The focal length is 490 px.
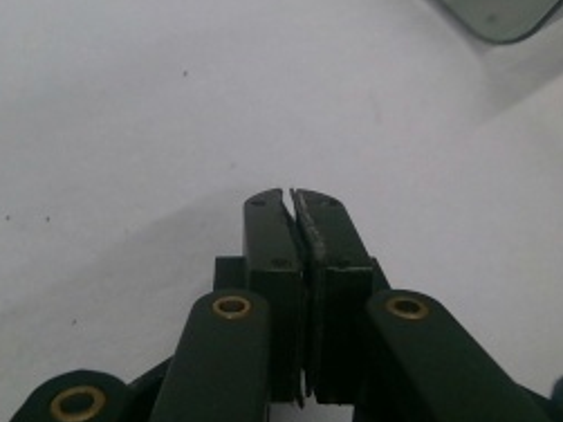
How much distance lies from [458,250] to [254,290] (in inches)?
2.95

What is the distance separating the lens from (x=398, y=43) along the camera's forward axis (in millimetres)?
160

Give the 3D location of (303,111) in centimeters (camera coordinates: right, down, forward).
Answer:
(0.6, -2.8, 14.0)

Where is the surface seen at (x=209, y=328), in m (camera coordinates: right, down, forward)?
(-0.010, 0.016, 0.067)

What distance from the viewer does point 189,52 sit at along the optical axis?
140 mm

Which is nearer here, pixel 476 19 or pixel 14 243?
pixel 14 243

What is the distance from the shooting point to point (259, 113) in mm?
136

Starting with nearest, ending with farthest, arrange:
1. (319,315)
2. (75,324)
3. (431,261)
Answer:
1. (319,315)
2. (75,324)
3. (431,261)

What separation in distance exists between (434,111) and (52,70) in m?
0.110

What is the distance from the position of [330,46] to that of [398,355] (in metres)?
0.114

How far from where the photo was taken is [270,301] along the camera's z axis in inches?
3.03

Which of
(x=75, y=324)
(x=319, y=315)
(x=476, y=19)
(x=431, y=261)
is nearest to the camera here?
(x=319, y=315)

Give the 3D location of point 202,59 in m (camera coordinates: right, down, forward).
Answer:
(-0.023, -0.044, 0.140)

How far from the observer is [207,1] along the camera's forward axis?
150 millimetres

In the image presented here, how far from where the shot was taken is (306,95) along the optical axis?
143 millimetres

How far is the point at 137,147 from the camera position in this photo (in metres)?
0.123

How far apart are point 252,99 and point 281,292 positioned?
7.6 centimetres

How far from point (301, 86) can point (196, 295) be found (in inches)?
2.75

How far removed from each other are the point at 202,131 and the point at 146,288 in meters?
0.045

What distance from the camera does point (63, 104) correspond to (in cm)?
12.3

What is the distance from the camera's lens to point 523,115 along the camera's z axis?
0.522 ft

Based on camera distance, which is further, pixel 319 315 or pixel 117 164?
pixel 117 164
